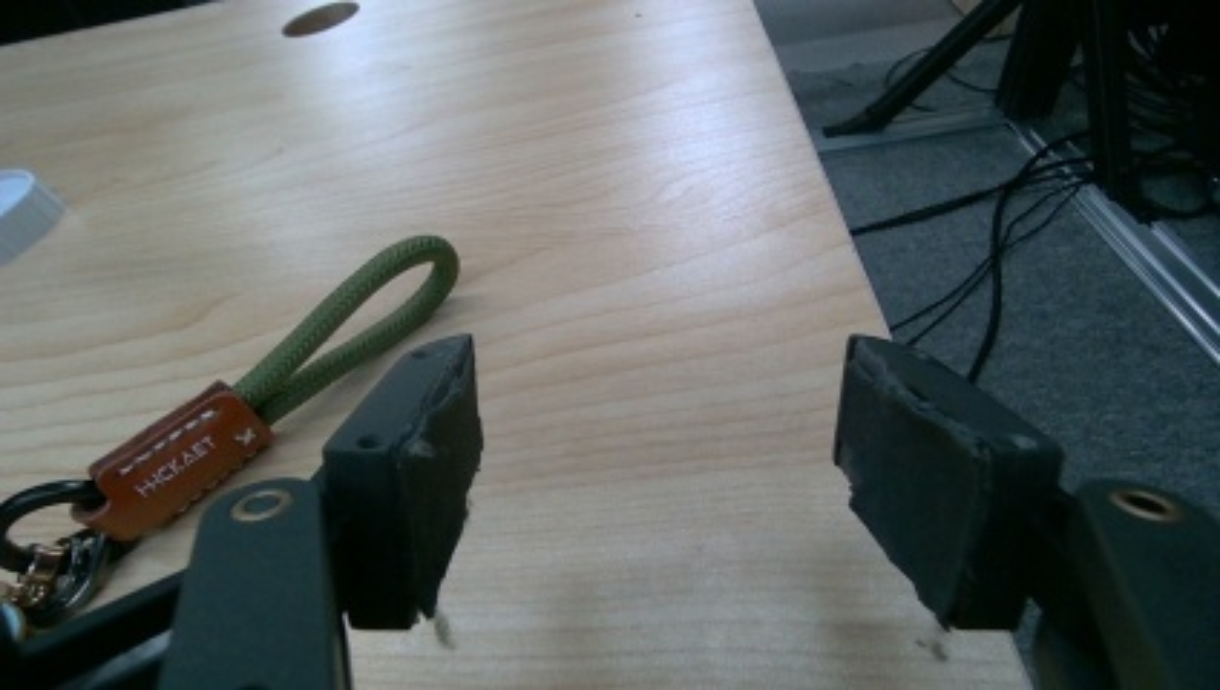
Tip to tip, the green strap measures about 6 centimetres.
